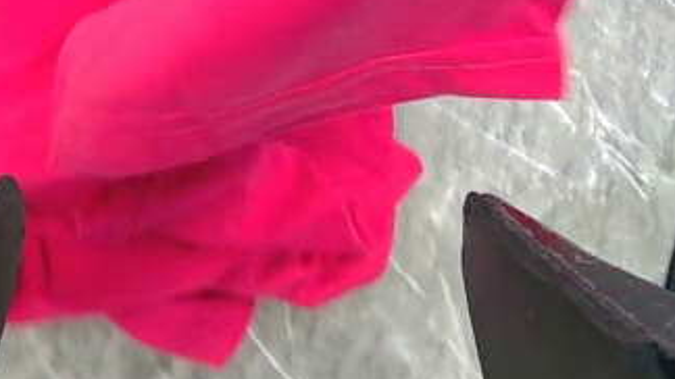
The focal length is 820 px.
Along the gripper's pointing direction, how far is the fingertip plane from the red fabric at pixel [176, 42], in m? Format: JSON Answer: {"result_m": 0.046}
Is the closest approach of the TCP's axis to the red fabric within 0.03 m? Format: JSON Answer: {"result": true}
